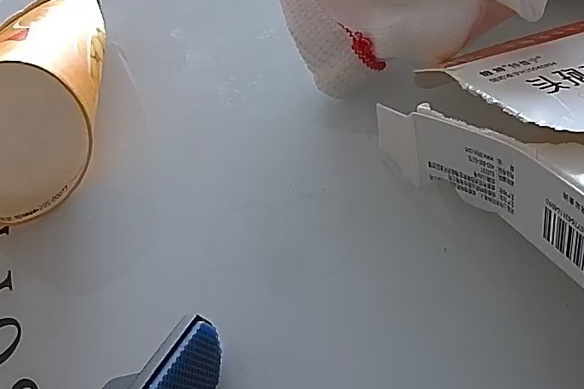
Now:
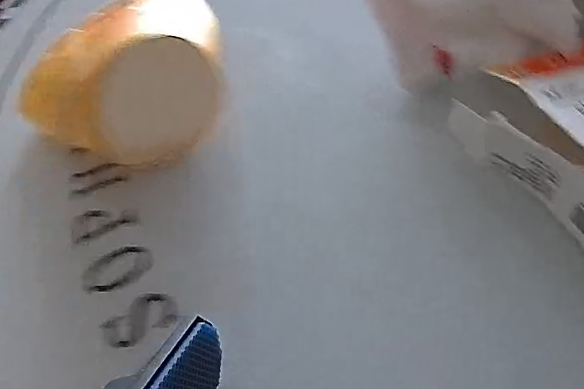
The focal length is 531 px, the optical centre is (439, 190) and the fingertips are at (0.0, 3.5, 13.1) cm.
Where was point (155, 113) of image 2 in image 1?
[19, 155]
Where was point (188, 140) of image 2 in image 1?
[66, 182]
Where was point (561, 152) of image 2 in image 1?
[510, 132]
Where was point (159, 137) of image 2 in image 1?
[28, 183]
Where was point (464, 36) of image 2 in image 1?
[390, 7]
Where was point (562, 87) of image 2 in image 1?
[518, 63]
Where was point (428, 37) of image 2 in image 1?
[344, 15]
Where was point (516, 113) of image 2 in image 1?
[449, 102]
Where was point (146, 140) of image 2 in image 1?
[12, 188]
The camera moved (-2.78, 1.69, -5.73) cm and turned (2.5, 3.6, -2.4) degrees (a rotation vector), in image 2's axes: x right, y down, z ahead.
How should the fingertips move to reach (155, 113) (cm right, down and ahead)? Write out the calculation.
In image 1: (19, 155)
Lens distortion: too large to triangulate
Depth by eye ≈ 17.2 cm
Right of the camera ≈ -10.3 cm
Down from the camera ≈ -2.8 cm
Offset = (right, down, depth) - fingertips = (-10.3, -2.8, 17.2) - (0.0, 3.5, 13.1) = (-10.3, -6.3, 4.1) cm
Would closing now pinch that exact spot? no
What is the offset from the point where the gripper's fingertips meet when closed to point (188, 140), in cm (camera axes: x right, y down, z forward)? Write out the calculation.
In image 1: (66, 182)
Lens distortion: too large to triangulate
Depth by eye ≈ 18.6 cm
Right of the camera ≈ -9.6 cm
Down from the camera ≈ -1.9 cm
Offset = (right, down, depth) - fingertips = (-9.6, -1.9, 18.6) - (0.0, 3.5, 13.1) = (-9.6, -5.4, 5.5) cm
Would closing now pinch that exact spot? no
